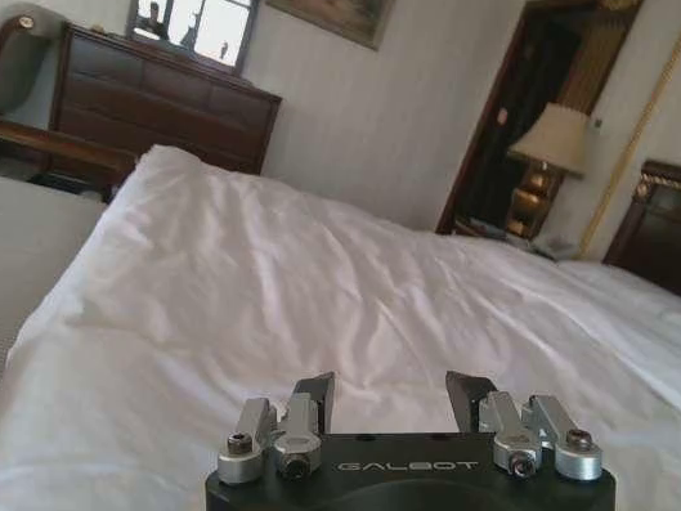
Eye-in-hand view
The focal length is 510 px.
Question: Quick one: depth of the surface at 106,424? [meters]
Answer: 0.38 m

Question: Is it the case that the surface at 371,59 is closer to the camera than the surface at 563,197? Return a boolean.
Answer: false

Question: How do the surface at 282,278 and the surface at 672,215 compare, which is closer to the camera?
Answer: the surface at 282,278

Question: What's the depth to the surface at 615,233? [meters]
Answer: 2.42 m

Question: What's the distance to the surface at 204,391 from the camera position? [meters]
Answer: 0.49 m

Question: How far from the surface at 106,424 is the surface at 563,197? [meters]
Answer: 2.93 m

